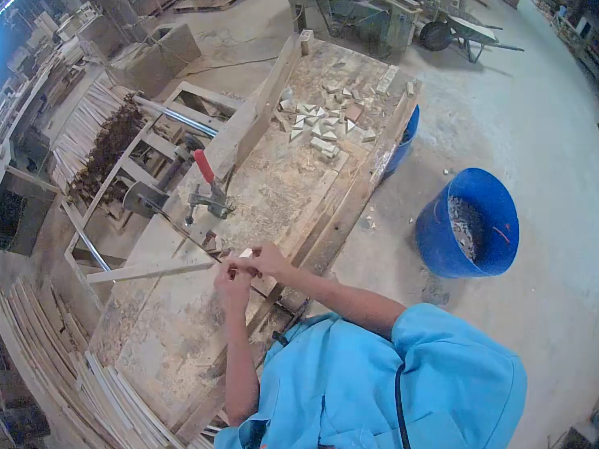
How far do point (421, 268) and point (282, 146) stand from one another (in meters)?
1.311

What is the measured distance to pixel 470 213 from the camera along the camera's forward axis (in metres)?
1.451

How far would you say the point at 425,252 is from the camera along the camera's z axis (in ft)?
4.963

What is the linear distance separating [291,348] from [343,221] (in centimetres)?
36.6

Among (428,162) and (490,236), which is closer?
(490,236)

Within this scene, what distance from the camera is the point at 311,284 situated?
1.645ft

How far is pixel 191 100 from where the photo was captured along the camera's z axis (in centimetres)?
125.9

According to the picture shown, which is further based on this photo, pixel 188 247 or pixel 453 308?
pixel 453 308

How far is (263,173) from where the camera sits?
0.752 metres

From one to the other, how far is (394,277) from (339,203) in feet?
3.571

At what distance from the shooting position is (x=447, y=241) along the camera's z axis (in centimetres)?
139.2

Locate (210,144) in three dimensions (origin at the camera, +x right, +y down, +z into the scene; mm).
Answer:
(-329, -302, 857)

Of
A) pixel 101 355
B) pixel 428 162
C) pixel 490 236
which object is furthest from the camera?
pixel 428 162

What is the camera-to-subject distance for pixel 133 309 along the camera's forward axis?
2.266 ft

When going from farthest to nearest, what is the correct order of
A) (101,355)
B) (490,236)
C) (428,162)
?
(428,162) → (490,236) → (101,355)

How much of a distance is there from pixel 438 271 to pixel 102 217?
2.596 m

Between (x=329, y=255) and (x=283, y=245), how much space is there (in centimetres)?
12.7

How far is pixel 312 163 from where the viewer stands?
753mm

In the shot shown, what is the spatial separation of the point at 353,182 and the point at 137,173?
3.252 feet

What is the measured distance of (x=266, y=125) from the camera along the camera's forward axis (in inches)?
30.78

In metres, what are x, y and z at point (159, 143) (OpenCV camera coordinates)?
(-0.707, -0.416, 1.078)

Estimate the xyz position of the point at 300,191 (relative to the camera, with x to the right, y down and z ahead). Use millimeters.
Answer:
(3, -97, 731)

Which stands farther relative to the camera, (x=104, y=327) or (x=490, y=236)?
(x=490, y=236)
